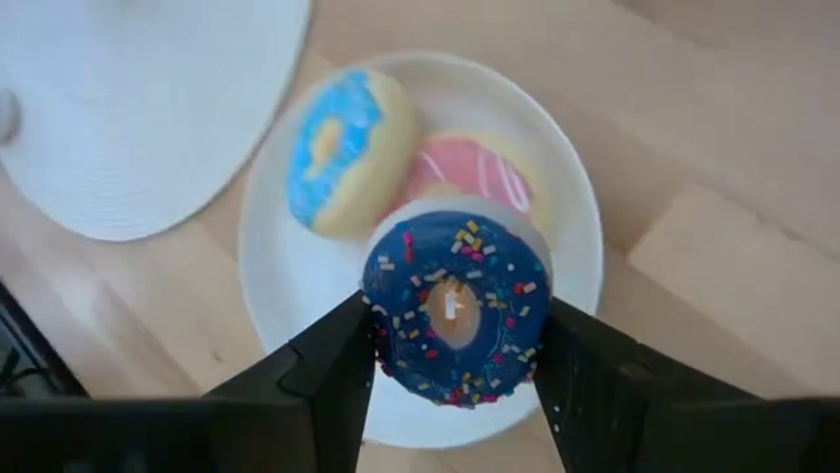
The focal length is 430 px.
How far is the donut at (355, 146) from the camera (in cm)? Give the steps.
Real size ≈ 7.7 cm
Opposite edges: (323, 235), (380, 73)
Size in pixels = sqrt((380 - 323)^2 + (235 - 73)^2) = 172 px
Distance from the camera = focal length * real size / size in pixels = 430 * 7.7 / 172 = 19.2 cm
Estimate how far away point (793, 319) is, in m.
0.17
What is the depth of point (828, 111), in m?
0.17
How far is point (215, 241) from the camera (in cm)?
28.8
